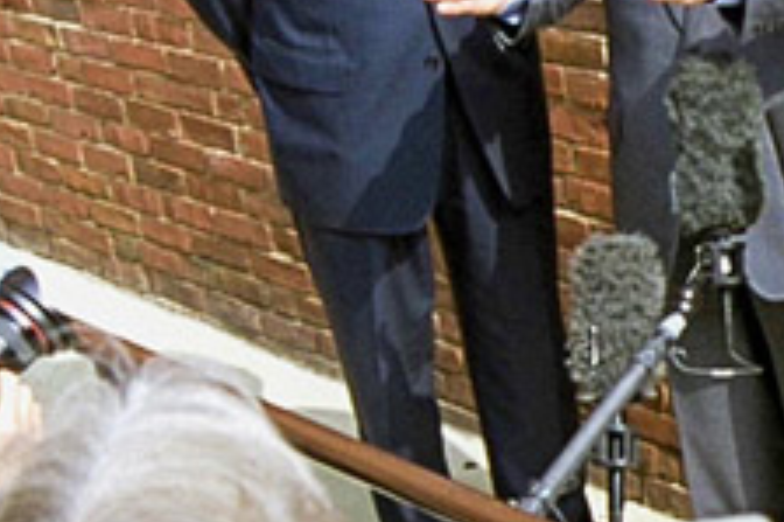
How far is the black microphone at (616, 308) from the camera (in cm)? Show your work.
Edges: (595, 232), (595, 404)
Real size across the view ≈ 18.0 cm
Size in the image = 404 - 232 = 172 px
Focal length ≈ 1980 px
Depth = focal length · real size / size in the image = 1980 · 18.0 / 172 = 207.2 cm
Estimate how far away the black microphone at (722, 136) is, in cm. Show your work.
Edges: (714, 53), (714, 241)
Real size across the view ≈ 21.5 cm
Size in the image = 241 - 53 = 188 px
Depth = focal length · real size / size in the image = 1980 · 21.5 / 188 = 226.4 cm
